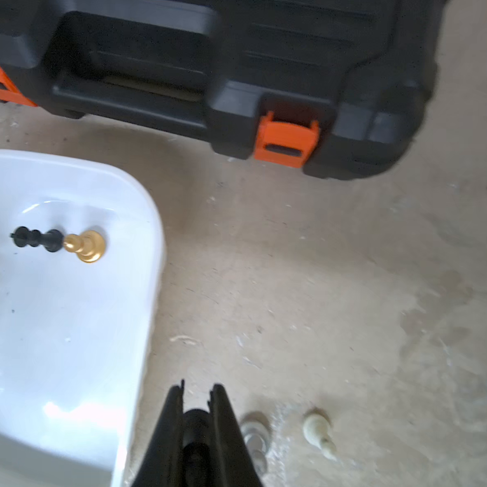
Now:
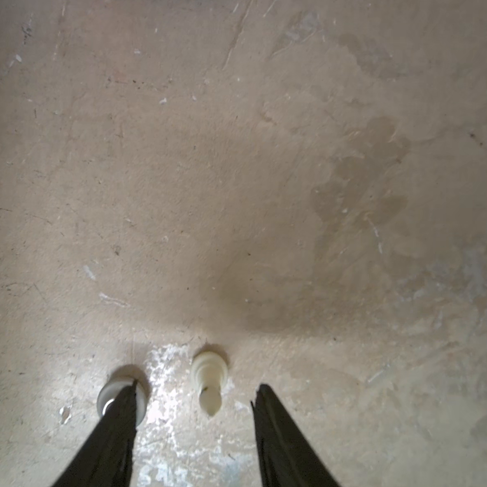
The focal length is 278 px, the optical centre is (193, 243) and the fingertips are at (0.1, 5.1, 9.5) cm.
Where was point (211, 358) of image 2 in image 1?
[319, 418]
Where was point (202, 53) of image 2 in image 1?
[331, 212]
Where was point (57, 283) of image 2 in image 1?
[217, 344]
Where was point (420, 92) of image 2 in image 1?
[482, 259]
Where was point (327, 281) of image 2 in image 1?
[407, 379]
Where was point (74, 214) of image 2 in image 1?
[234, 300]
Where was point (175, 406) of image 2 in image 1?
[287, 449]
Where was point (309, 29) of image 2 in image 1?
[405, 207]
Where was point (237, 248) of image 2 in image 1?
[343, 343]
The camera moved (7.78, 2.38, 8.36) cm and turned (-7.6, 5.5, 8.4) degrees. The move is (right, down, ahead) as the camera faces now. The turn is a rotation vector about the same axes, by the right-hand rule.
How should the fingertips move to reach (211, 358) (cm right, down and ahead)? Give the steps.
Same point in image 1: (319, 418)
Lens distortion: small
With the camera's turn undone = (319, 418) rotated by (7.6, -5.5, -8.4) degrees = (300, 349)
Shift in x = 300 - 211 = 89 px
Pixels from centre = 300 - 193 = 107 px
Depth = (focal length · move right - pixels from centre · move ahead) / shift = (278 · 7.78 - 107 · 8.36) / 89 = (2162.84 - 894.52) / 89 = 1268.32 / 89 = 14.3 cm
Right of the camera ≈ 0.9 cm
Down from the camera ≈ 5.5 cm
Offset = (right, down, depth) - fingertips = (0.9, 5.5, 14.3) - (0.1, 5.1, 9.5) = (0.8, 0.4, 4.8) cm
Between the fingers? no
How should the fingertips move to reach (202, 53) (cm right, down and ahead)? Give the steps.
Same point in image 1: (331, 212)
Lens distortion: small, but non-square pixels can throw off triangulation
Depth by eye ≈ 14.3 cm
Right of the camera ≈ 0.5 cm
Down from the camera ≈ -9.1 cm
Offset = (right, down, depth) - fingertips = (0.5, -9.1, 14.3) - (0.1, 5.1, 9.5) = (0.4, -14.2, 4.8) cm
Between the fingers? no
